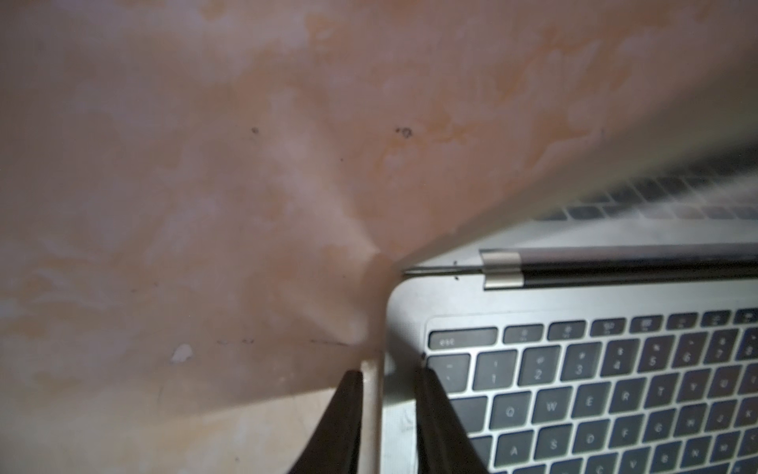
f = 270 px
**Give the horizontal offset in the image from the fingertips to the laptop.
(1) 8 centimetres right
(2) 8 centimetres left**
1

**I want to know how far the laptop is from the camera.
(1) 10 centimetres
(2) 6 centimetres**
1

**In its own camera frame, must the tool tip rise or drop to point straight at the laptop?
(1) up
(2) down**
1

